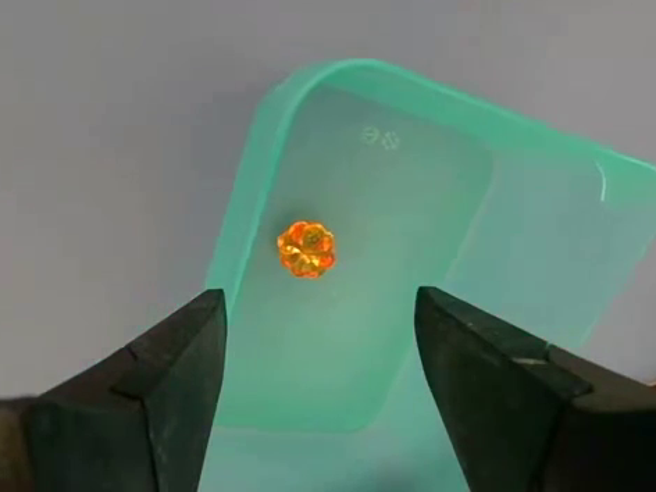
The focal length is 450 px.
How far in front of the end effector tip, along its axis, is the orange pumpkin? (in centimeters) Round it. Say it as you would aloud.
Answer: Seven centimetres
